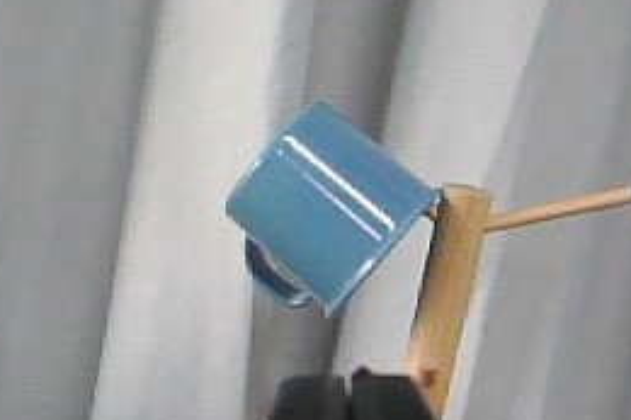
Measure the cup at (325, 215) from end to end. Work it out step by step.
True size ≈ 6.7 cm
Edges: (260, 156), (377, 262)
Size in pixels = √((377 − 260)² + (262 − 156)²) = 158 px
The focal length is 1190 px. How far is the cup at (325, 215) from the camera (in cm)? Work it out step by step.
Distance = focal length × true size ÷ size in pixels = 1190 × 6.7 ÷ 158 = 50.5 cm
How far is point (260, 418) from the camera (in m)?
0.692
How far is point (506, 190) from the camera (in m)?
0.642
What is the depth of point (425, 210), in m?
0.499
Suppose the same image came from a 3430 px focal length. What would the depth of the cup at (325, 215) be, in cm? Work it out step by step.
Distance = focal length × true size ÷ size in pixels = 3430 × 6.7 ÷ 158 = 145.4 cm
